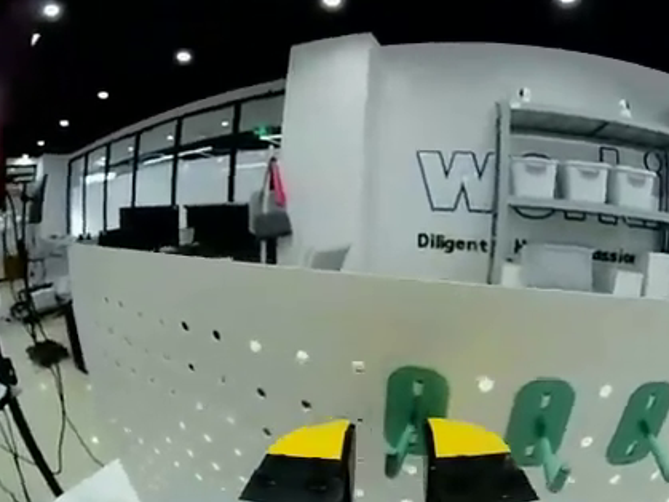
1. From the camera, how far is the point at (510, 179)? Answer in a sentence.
Relative to the camera, the point at (510, 179) sits at a depth of 67.5in.
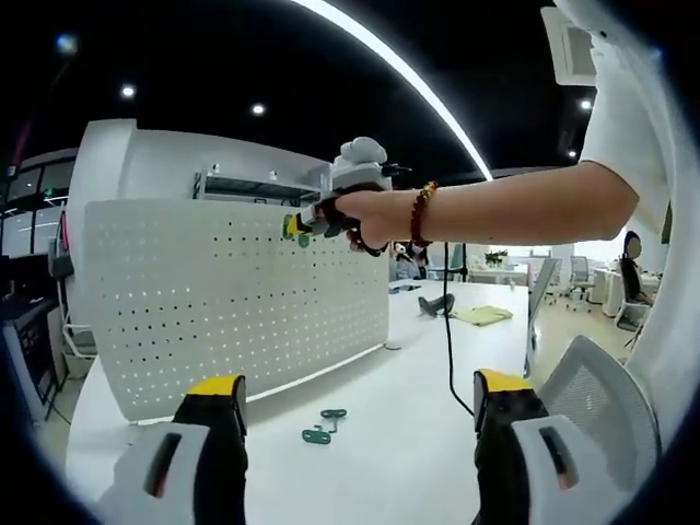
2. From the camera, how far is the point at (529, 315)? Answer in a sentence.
Relative to the camera, the point at (529, 315) sits at a depth of 32.9in.
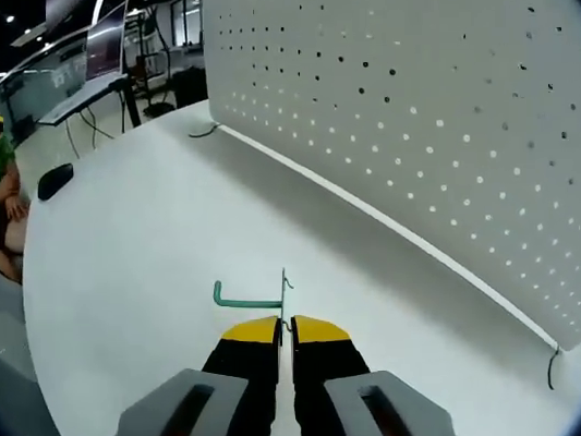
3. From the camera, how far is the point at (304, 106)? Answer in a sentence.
Relative to the camera, the point at (304, 106) sits at a depth of 9.3in.
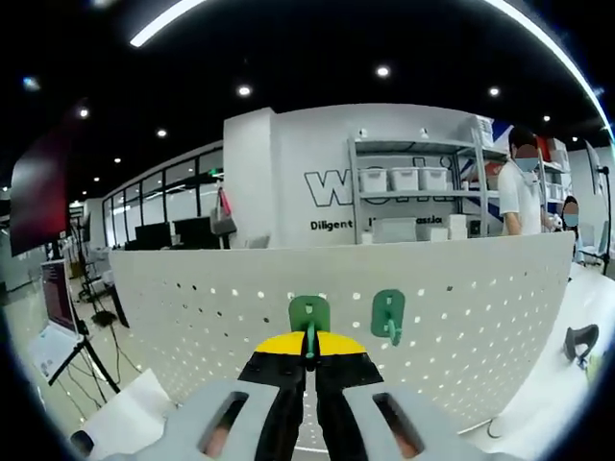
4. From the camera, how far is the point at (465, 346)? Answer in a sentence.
Relative to the camera, the point at (465, 346) sits at a depth of 5.3in.
